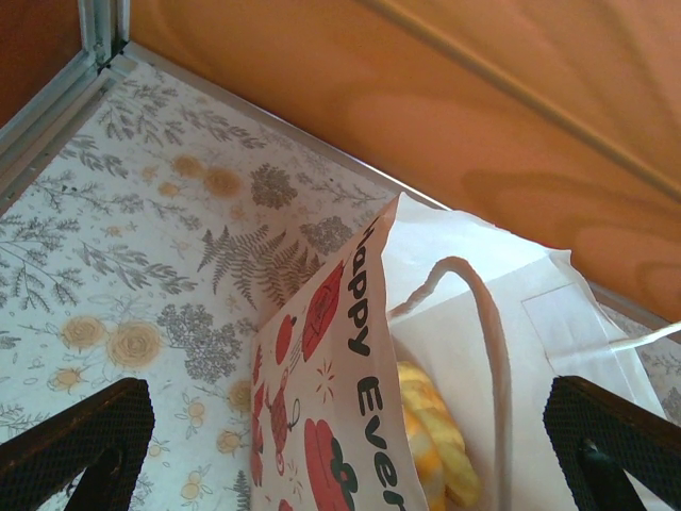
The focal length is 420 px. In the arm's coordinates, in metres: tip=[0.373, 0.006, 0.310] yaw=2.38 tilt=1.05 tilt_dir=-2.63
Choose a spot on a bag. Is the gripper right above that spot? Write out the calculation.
Bag: pixel (384, 303)
Where the gripper would land: (181, 464)
Offset right in the picture: about 0.034 m
Offset up in the picture: about 0.044 m
Picture right, in the arm's axes = (cos(yaw), sin(yaw)) = (cos(2.38), sin(2.38)) = (-0.724, 0.690)
Picture up, in the arm's axes = (-sin(yaw), cos(yaw)) = (-0.690, -0.724)
Move = offset right * picture right + offset up * picture up = 0.034 * (-0.724, 0.690) + 0.044 * (-0.690, -0.724) = (-0.055, -0.008) m
Goal = tip + move = (0.373, 0.006) + (-0.055, -0.008) = (0.318, -0.002) m
Length of the move = sqrt((-0.055)^2 + (-0.008)^2) = 0.056 m
Lined up (within 0.02 m)? 0.056 >= 0.02, so no
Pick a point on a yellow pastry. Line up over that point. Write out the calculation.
Yellow pastry: pixel (421, 399)
Where the gripper would land: (181, 464)
Offset right in the picture: about 0.146 m
Offset up in the picture: about 0.040 m
Picture right, in the arm's axes = (cos(yaw), sin(yaw)) = (cos(2.38), sin(2.38)) = (-0.724, 0.690)
Picture up, in the arm's axes = (-sin(yaw), cos(yaw)) = (-0.690, -0.724)
Move = offset right * picture right + offset up * picture up = 0.146 * (-0.724, 0.690) + 0.040 * (-0.690, -0.724) = (-0.133, 0.072) m
Goal = tip + move = (0.373, 0.006) + (-0.133, 0.072) = (0.240, 0.078) m
Length of the move = sqrt((-0.133)^2 + 0.072^2) = 0.151 m
Lined up to begin with (within 0.02 m)? 0.151 >= 0.02, so no
